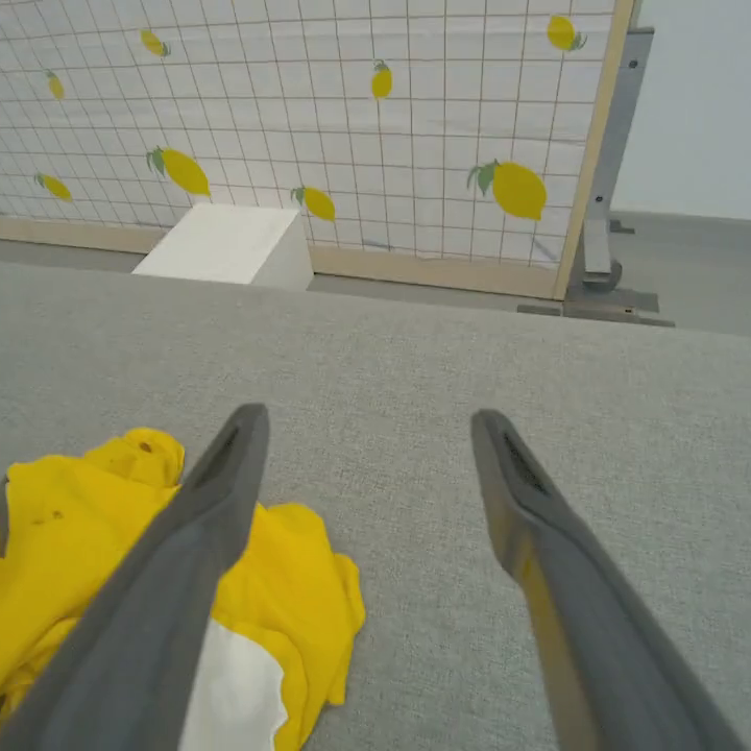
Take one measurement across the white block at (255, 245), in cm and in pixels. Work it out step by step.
Actual size ≈ 25.5 cm
Edge pixels: (164, 237), (307, 250)
Apparent size = √((307 - 164)² + (250 - 237)²) = 144 px
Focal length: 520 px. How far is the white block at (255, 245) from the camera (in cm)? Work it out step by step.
Distance from the camera = focal length × actual size / apparent size = 520 × 25.5 / 144 = 92.1 cm
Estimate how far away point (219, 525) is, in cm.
8.2
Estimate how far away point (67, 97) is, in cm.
88.2
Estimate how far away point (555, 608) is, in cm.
6.9
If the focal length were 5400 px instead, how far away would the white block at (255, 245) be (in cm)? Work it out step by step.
Distance from the camera = focal length × actual size / apparent size = 5400 × 25.5 / 144 = 956.2 cm
